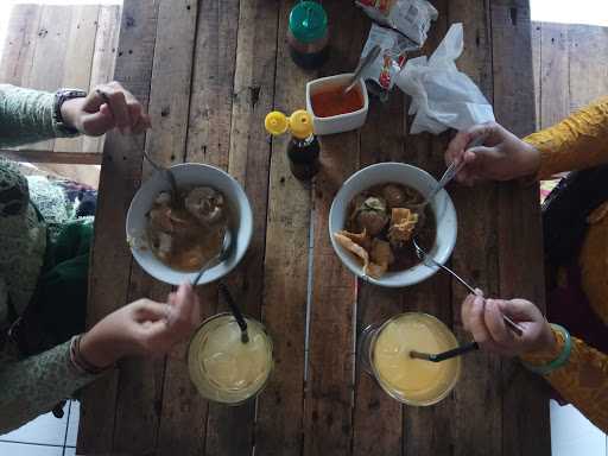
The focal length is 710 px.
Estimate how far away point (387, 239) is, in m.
0.913
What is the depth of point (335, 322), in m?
0.924
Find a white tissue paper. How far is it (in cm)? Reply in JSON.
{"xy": [443, 89], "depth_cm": 98.8}
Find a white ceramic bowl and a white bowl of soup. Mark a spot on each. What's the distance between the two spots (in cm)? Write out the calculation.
White ceramic bowl: at (189, 179), depth ≈ 92.7 cm
White bowl of soup: at (189, 223), depth ≈ 93.0 cm
Gap across the image ≈ 5.8 cm
Depth gap = 93.0 - 92.7 = 0.3 cm
Total distance = sqrt(gap across the image^2 + depth gap^2) = sqrt(5.8^2 + 0.3^2) = 5.8 cm
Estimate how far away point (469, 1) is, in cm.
103.4
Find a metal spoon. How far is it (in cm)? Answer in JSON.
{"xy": [436, 264], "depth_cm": 89.4}
